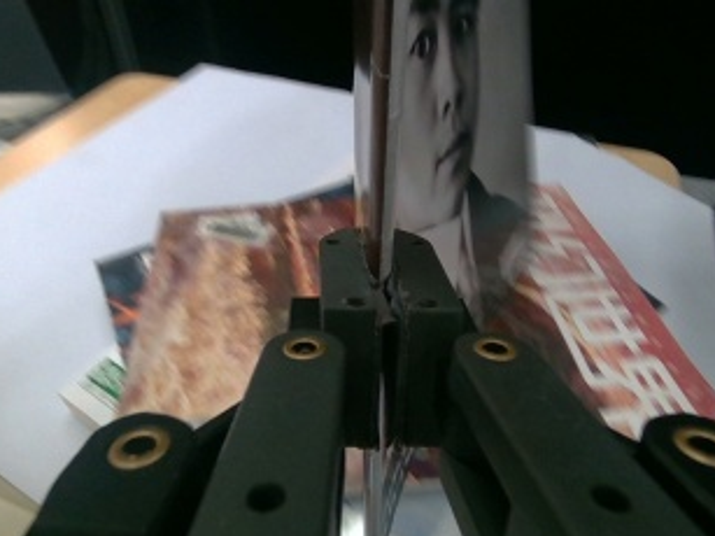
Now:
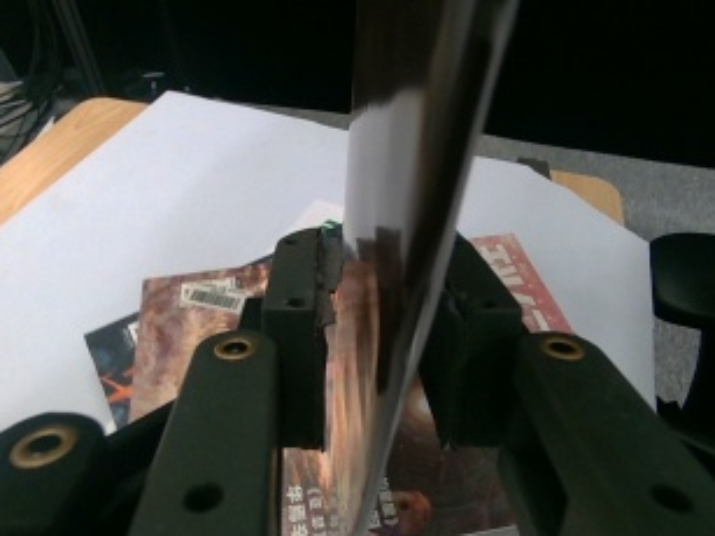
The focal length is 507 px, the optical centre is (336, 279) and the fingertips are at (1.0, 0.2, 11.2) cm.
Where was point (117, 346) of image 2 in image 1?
[128, 272]
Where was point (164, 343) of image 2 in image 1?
[177, 269]
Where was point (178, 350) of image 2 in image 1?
[191, 275]
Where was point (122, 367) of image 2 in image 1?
[130, 290]
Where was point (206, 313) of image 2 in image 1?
[224, 243]
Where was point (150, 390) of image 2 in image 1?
[157, 311]
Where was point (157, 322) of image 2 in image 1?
[171, 250]
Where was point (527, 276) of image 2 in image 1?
[577, 222]
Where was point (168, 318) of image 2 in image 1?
[184, 246]
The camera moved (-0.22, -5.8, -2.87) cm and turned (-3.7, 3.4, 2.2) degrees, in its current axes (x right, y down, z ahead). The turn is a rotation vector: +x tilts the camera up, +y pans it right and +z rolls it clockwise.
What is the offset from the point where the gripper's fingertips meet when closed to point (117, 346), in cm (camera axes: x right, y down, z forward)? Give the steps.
In image 1: (128, 272)
Lens distortion: small
Corrected for the turn = (128, 272) rotated by (3.7, -3.4, -2.2) degrees = (91, 247)
Parallax in y = 247 - 346 = -99 px
Pixels from centre = 247 - 279 = -32 px
Depth = (focal length * move down - pixels from centre * move ahead) / parallax = (507 * (-5.8) - (-32) * (-2.87)) / (-99) = (-2940.6 - 91.84) / (-99) = -3032.44 / (-99) = 30.6 cm
Right of the camera = (x - centre x) * depth / focal length = (117 - 336) * 30.6 / 507 = -13.2 cm
Down from the camera = (y - centre y) * depth / focal length = (346 - 279) * 30.6 / 507 = 4.0 cm
From the fingertips = (right, down, depth) - fingertips = (-13.2, 4.0, 30.6) - (1.0, 0.2, 11.2) = (-14.2, 3.8, 19.4) cm
Is that point where the fingertips would close? no
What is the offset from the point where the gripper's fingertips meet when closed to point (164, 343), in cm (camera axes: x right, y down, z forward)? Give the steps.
In image 1: (177, 269)
Lens distortion: small
Corrected for the turn = (177, 269) rotated by (3.7, -3.4, -2.2) degrees = (142, 242)
Parallax in y = 242 - 343 = -101 px
Pixels from centre = 242 - 279 = -37 px
Depth = (focal length * move down - pixels from centre * move ahead) / parallax = (507 * (-5.8) - (-37) * (-2.87)) / (-101) = (-2940.6 - 106.19) / (-101) = -3046.79 / (-101) = 30.2 cm
Right of the camera = (x - centre x) * depth / focal length = (164 - 336) * 30.2 / 507 = -10.2 cm
Down from the camera = (y - centre y) * depth / focal length = (343 - 279) * 30.2 / 507 = 3.8 cm
From the fingertips = (right, down, depth) - fingertips = (-10.2, 3.8, 30.2) - (1.0, 0.2, 11.2) = (-11.2, 3.6, 19.0) cm
Is that point where the fingertips would close? no
